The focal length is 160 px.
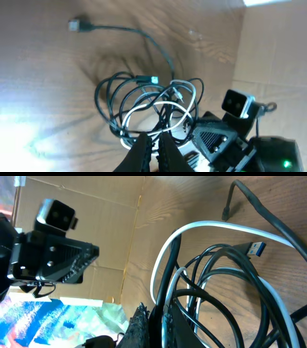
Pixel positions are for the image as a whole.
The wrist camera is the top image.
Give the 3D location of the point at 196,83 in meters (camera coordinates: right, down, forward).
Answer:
(0.147, -0.010, 0.550)

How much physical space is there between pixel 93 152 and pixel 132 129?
0.093m

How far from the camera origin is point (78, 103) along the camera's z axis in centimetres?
25.1

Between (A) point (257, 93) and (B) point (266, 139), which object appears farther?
(A) point (257, 93)

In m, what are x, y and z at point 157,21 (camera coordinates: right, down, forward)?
(0.006, -0.147, 0.353)

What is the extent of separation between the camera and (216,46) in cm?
63.5

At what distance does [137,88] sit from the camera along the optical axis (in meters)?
0.281

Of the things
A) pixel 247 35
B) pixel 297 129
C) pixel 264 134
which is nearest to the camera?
pixel 297 129

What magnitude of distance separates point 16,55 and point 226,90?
2.759ft

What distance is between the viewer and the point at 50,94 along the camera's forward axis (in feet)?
0.718

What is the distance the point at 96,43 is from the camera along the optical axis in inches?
10.11

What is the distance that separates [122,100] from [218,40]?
51.7 cm

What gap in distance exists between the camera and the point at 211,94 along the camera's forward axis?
673 mm

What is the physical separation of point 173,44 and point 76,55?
0.252m

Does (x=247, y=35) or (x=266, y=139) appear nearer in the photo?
(x=266, y=139)

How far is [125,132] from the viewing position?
0.758 ft

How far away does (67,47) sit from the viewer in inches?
8.87
